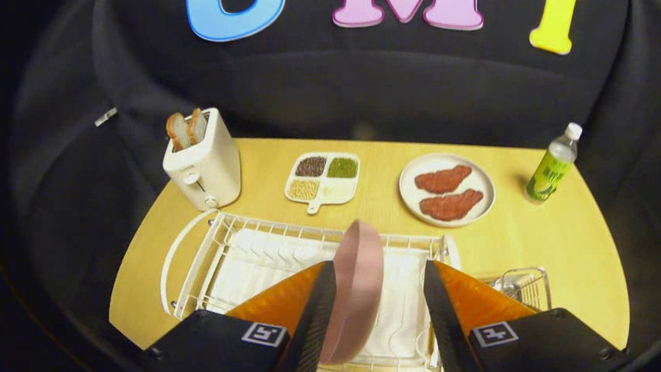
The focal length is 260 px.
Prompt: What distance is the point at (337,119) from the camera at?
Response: ~0.679 metres.

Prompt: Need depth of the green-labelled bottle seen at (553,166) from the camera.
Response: ~0.337 metres.

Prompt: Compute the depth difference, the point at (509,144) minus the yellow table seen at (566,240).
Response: ~0.319 metres.

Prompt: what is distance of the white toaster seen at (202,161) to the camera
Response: ~0.433 metres.

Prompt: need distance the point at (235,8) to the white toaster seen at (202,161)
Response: ~0.430 metres.

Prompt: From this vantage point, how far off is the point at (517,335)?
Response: ~0.051 metres.

